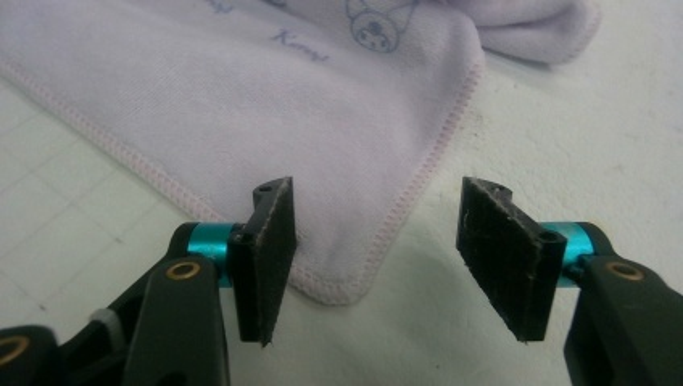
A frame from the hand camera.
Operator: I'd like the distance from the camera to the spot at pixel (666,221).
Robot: 0.13 meters
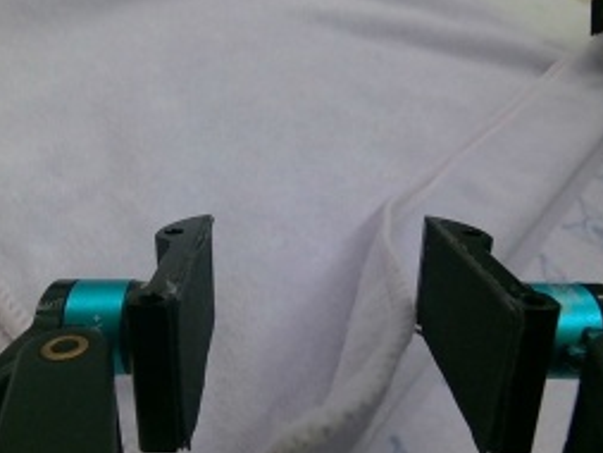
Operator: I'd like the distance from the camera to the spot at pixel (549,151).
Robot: 0.24 meters
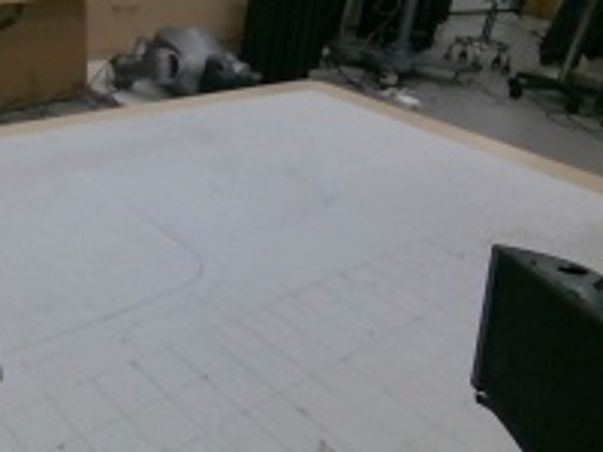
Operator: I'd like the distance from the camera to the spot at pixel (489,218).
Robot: 0.47 meters
